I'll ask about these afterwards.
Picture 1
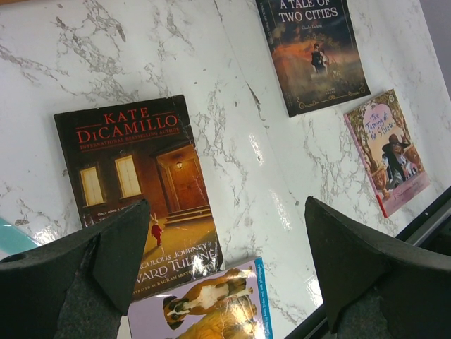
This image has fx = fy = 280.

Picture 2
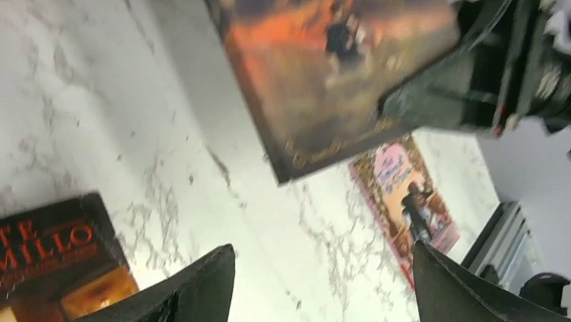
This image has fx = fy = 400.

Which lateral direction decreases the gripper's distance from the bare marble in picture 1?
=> Left.
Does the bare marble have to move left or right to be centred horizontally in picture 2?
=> Right.
